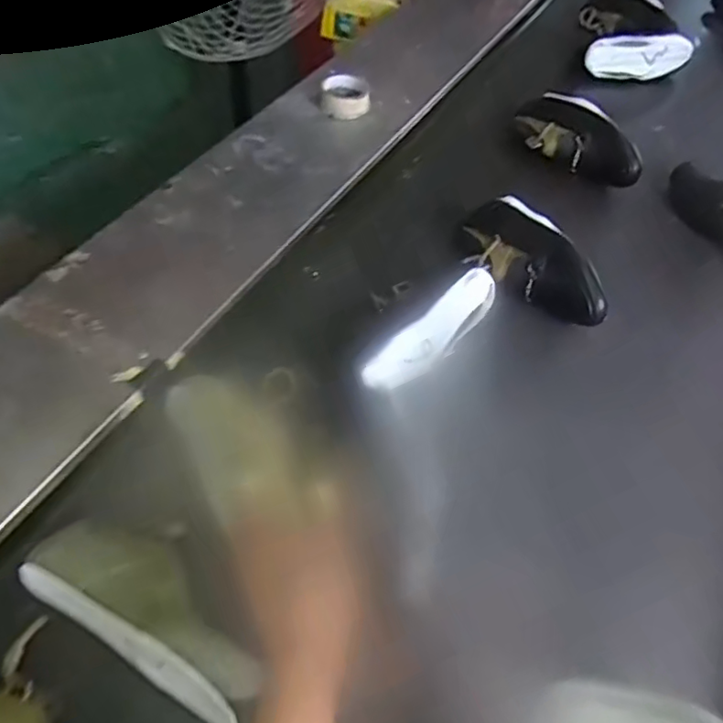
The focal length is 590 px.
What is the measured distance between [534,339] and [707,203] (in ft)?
1.410

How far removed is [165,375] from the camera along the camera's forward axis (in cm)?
67.8

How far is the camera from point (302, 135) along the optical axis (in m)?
0.955

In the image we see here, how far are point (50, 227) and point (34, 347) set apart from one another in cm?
142.1

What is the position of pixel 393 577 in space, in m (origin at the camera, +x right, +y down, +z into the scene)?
(0.036, 0.236, 0.642)

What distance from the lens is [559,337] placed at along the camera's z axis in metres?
0.786

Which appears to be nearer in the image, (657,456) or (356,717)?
(356,717)

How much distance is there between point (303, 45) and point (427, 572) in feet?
4.286

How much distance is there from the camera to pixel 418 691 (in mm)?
593

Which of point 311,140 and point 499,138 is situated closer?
point 311,140

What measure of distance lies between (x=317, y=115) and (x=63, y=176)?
1260 mm

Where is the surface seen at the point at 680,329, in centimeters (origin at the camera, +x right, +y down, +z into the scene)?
(42.7, -4.2, 78.6)

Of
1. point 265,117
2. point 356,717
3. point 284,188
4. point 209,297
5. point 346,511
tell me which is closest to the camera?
point 356,717

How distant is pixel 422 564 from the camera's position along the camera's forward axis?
0.652 meters

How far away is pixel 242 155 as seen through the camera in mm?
932

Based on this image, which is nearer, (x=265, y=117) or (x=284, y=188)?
(x=284, y=188)

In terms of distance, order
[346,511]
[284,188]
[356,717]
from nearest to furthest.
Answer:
1. [356,717]
2. [346,511]
3. [284,188]

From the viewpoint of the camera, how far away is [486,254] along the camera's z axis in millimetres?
840

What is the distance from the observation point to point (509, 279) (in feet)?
2.683

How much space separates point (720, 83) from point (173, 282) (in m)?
1.185

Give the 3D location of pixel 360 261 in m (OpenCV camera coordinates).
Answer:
(-0.002, -0.148, 0.869)

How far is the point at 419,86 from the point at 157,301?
2.343 feet

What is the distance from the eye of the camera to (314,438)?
0.672 metres
